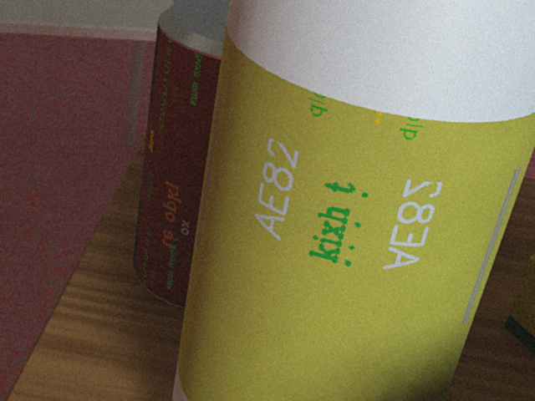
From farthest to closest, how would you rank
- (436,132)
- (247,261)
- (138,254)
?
(138,254)
(247,261)
(436,132)

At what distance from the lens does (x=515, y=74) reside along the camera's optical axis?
0.195 m

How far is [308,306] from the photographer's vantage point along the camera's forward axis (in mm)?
223

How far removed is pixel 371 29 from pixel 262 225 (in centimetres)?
6.0

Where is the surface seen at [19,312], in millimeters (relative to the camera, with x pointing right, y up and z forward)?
(-461, -209, 1608)

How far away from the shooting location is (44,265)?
68.76 inches

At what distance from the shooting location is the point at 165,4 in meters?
1.837

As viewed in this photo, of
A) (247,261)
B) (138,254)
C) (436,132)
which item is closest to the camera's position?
(436,132)

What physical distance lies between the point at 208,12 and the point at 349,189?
0.510ft

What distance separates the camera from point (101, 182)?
6.771 ft

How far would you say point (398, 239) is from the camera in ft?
0.692

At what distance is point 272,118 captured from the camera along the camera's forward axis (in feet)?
0.680

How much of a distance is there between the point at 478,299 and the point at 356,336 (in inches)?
1.69

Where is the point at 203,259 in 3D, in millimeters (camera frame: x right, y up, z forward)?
(-18, -17, 247)

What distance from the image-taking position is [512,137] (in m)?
0.207

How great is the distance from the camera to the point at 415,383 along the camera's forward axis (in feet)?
0.792

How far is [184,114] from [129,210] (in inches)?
4.75

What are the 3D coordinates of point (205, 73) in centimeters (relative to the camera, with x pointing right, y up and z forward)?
(-2.3, 4.6, 31.4)

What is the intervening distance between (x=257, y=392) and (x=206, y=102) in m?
0.120

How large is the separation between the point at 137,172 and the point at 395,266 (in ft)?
0.901

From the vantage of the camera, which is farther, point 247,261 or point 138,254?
point 138,254

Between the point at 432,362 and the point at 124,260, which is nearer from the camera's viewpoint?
the point at 432,362
